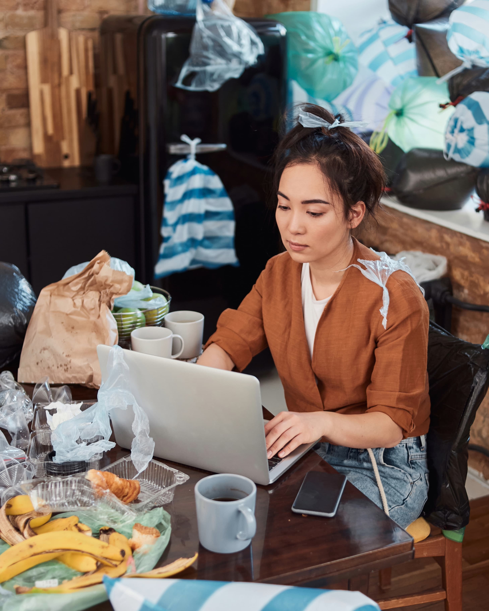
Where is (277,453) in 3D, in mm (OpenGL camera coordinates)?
(57, -257, -1123)

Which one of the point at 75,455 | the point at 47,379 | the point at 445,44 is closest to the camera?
the point at 75,455

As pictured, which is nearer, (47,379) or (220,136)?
(47,379)

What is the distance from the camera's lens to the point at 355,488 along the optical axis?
101 centimetres

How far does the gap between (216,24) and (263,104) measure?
40cm

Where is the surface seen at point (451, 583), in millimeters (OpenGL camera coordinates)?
(444, -596, -1388)

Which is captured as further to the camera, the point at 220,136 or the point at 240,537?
the point at 220,136

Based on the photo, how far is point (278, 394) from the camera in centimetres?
295

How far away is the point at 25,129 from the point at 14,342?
6.19 ft

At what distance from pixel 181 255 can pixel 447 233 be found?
1091mm

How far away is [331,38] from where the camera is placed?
264 centimetres

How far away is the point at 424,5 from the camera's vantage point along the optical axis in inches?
93.9

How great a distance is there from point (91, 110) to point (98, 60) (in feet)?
0.79

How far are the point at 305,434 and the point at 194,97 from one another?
186 cm

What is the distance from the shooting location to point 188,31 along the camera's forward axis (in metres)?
2.53

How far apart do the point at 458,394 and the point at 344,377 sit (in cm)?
24

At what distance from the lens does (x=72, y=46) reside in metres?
3.01

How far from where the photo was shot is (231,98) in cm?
270

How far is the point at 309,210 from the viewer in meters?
1.31

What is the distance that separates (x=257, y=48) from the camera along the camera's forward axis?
2.68 m

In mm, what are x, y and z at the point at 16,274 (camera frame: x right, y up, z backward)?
(-566, 77, -1606)

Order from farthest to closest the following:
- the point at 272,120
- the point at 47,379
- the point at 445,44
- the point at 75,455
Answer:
the point at 272,120
the point at 445,44
the point at 47,379
the point at 75,455

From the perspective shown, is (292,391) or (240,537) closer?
(240,537)
